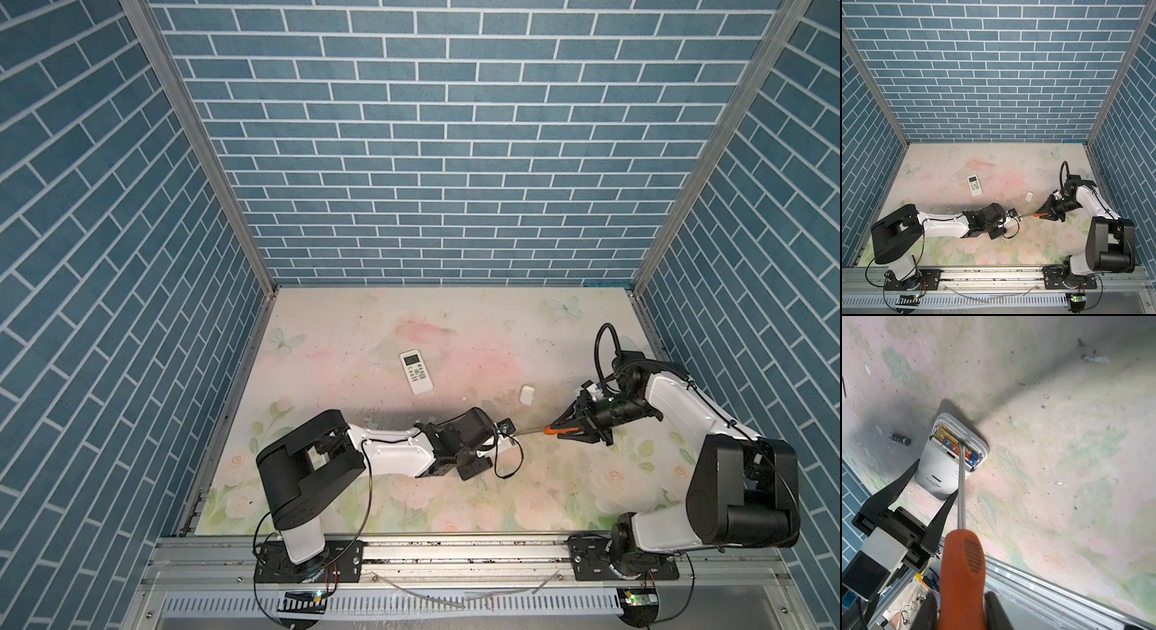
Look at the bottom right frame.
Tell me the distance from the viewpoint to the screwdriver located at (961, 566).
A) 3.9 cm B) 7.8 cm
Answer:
B)
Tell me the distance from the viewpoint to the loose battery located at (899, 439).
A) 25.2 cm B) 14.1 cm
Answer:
A)
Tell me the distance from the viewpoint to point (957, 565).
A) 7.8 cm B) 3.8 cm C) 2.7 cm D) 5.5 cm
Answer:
A)
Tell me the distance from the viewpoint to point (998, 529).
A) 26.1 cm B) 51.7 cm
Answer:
A)
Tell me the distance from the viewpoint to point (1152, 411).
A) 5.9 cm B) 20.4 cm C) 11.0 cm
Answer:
C)
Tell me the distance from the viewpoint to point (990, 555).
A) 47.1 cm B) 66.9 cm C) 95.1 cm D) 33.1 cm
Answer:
D)
